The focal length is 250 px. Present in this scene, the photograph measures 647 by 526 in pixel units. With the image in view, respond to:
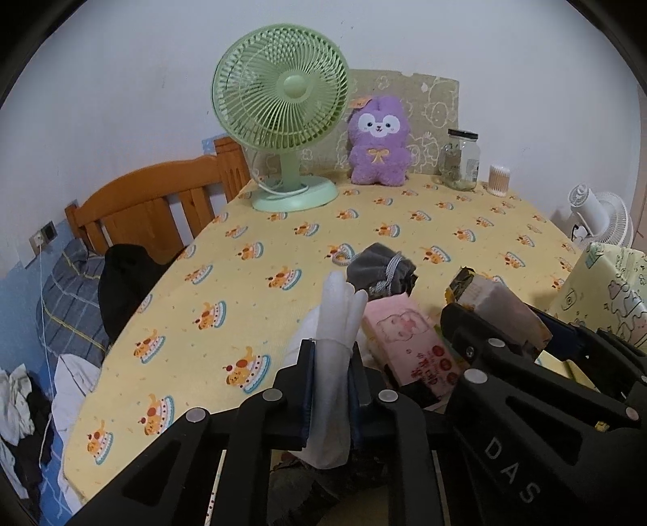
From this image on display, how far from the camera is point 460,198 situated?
0.442 meters

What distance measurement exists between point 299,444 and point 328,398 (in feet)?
0.089

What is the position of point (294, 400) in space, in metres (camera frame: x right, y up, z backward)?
(-0.010, -0.038, -0.074)

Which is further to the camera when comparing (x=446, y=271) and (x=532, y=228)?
(x=532, y=228)

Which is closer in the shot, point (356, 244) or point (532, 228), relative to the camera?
point (356, 244)

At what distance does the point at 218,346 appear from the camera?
0.199 metres

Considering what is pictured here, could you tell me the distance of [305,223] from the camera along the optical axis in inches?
14.58

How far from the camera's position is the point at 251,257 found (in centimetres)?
30.7

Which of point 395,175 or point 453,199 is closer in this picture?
point 453,199

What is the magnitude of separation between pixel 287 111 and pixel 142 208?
66.1 centimetres

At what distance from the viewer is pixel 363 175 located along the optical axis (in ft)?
1.626

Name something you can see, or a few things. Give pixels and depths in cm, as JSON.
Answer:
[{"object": "grey drawstring pouch", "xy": [382, 271], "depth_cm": 21.1}, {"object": "purple plush toy", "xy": [378, 141], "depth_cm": 45.0}, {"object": "green desk fan", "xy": [282, 117], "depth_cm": 28.7}, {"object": "white cloth", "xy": [337, 319], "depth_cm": 10.7}, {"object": "cotton swab tub", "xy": [499, 180], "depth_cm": 44.5}, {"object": "pink tissue pack", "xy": [409, 344], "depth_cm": 15.0}]

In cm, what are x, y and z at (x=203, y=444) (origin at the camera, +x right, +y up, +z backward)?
(-3.4, -4.5, -5.3)

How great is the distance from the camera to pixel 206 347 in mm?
198

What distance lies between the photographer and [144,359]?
0.603 feet

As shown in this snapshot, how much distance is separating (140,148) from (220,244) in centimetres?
58.8

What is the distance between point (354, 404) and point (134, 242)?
98.8 centimetres

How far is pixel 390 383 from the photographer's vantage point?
0.464 ft
